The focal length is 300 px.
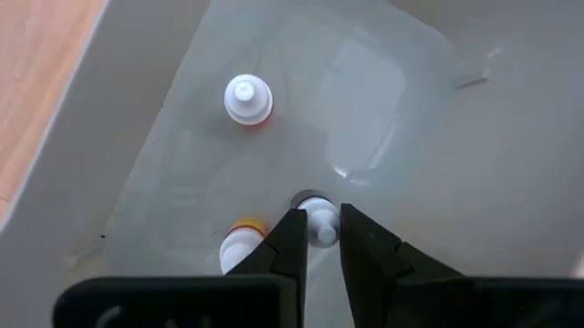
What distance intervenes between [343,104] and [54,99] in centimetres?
13.1

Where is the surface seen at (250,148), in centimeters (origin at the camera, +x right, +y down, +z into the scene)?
(-2.0, -0.8, 13.9)

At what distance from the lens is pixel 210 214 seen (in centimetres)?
13.9

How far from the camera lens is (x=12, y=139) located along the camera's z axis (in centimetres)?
12.9

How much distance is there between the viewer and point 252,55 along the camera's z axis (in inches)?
5.42

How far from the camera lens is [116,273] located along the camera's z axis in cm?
13.6

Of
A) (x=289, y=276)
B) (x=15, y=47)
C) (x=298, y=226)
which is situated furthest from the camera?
(x=15, y=47)

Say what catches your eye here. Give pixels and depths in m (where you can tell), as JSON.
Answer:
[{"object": "clear tray", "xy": [402, 137]}, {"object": "white-capped bottle", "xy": [317, 217], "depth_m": 0.102}]

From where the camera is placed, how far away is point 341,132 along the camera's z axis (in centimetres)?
14.3

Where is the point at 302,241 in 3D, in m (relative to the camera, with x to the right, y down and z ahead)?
(0.002, 0.019, 0.074)

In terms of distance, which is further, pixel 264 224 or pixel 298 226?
pixel 264 224

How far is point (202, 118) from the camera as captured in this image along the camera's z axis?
5.37 inches

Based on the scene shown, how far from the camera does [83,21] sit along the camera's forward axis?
13.0 centimetres

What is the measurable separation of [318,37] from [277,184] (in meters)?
0.07

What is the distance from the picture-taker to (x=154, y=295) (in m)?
0.04

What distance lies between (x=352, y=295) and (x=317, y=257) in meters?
0.05

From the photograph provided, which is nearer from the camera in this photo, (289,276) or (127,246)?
(289,276)

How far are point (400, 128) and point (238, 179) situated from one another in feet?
0.27
